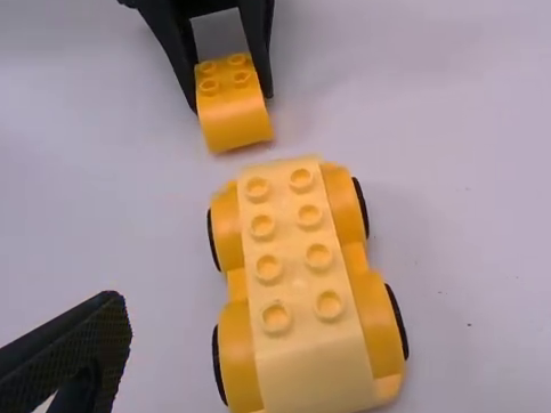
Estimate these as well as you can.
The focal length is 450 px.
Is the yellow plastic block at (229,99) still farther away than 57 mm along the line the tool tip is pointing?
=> Yes.
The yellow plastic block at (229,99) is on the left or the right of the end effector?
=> The answer is left.
